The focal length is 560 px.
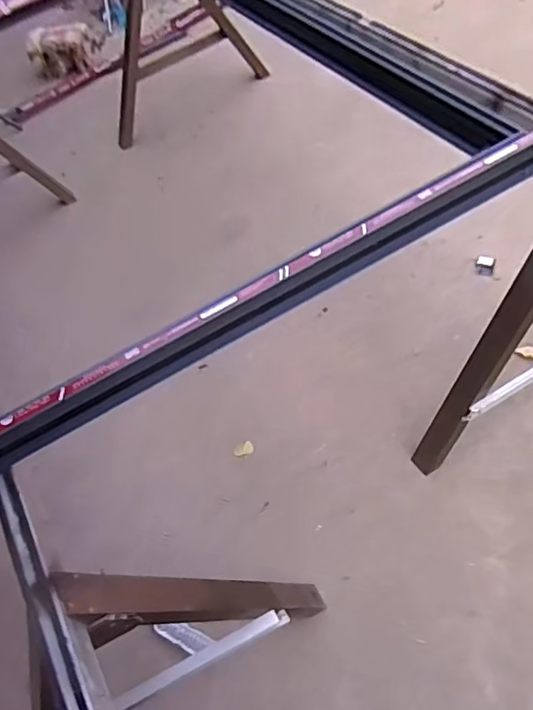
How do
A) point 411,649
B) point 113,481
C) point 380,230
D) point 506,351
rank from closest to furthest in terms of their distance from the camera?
point 380,230
point 411,649
point 506,351
point 113,481

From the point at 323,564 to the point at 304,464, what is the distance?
329 mm

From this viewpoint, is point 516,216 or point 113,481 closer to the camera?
point 113,481

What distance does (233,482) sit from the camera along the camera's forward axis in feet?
5.416

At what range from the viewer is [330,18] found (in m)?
1.723

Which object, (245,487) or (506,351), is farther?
(245,487)

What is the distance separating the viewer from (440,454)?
1.522 meters

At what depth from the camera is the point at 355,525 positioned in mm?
1463

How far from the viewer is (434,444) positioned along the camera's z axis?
4.941 feet

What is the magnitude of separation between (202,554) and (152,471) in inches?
13.22

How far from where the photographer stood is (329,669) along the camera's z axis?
120.7cm

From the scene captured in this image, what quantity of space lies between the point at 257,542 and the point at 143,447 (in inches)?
19.46

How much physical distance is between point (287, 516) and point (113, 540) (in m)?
0.511

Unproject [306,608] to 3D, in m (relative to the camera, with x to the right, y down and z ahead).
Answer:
(0.099, 0.625, 1.247)

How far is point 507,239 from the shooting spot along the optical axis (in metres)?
2.037

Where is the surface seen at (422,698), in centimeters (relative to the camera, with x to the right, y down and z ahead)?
(37.0, 80.4, 113.1)

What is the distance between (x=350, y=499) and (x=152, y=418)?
0.683m

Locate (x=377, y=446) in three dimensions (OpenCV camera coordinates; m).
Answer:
(0.333, 0.289, 1.630)

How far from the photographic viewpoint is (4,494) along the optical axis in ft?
2.827

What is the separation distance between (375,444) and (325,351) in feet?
1.275

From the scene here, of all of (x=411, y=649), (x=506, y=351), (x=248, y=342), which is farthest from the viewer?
(x=248, y=342)

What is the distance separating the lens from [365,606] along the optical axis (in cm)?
130.8

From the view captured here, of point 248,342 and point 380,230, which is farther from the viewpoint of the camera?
point 248,342
